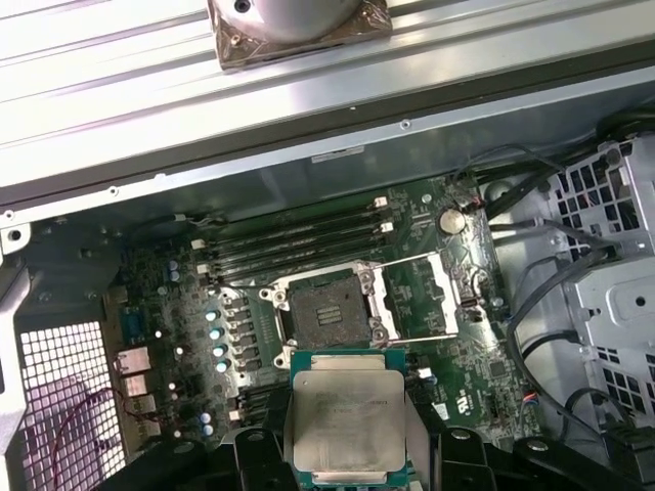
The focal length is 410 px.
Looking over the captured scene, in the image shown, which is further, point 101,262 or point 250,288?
point 250,288

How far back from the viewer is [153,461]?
99mm

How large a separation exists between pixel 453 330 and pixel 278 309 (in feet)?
0.462

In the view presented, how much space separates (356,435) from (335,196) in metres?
0.209

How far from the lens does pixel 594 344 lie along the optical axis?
24.2cm

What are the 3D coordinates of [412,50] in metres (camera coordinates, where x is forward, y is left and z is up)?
(0.366, -0.080, 0.181)

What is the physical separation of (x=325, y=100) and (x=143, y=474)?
1.087 feet

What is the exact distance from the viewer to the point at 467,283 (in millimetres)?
327

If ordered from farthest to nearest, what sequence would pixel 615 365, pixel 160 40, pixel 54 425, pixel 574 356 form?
1. pixel 160 40
2. pixel 574 356
3. pixel 615 365
4. pixel 54 425

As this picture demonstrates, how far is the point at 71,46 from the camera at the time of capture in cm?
36.8

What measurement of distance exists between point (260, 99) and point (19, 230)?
235 mm

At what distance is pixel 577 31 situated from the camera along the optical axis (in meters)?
0.356

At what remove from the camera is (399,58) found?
14.39 inches

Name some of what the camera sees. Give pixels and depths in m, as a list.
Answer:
- cpu [348,423]: 0.154 m

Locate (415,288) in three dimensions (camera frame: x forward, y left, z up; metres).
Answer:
(0.327, -0.072, -0.031)

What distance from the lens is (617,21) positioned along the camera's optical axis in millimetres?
353

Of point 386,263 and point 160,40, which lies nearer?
point 386,263

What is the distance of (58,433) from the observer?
0.229 metres
